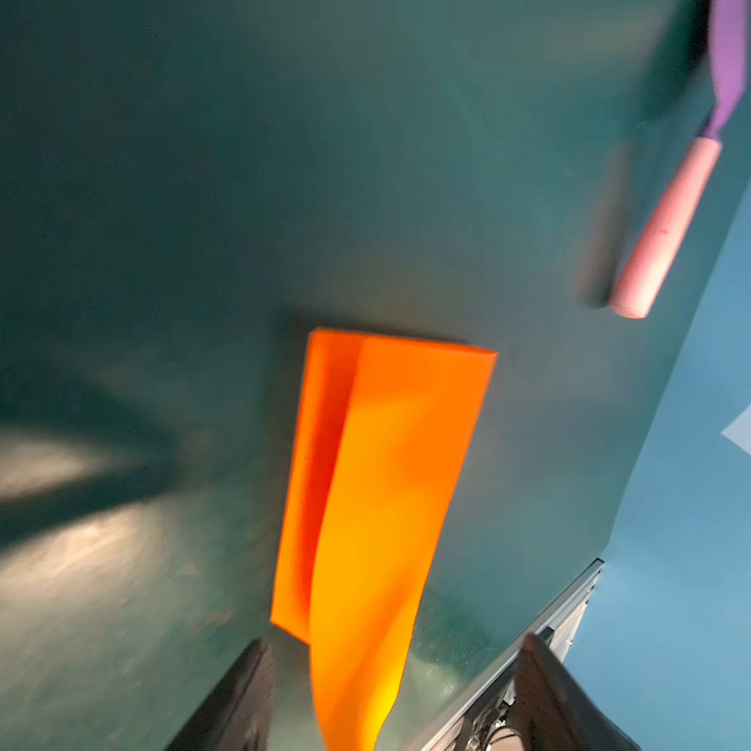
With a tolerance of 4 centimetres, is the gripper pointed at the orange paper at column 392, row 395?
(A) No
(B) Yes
(B)
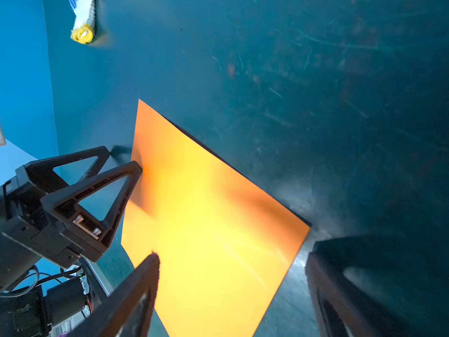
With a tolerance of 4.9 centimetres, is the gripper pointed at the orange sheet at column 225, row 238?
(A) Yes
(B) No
(A)
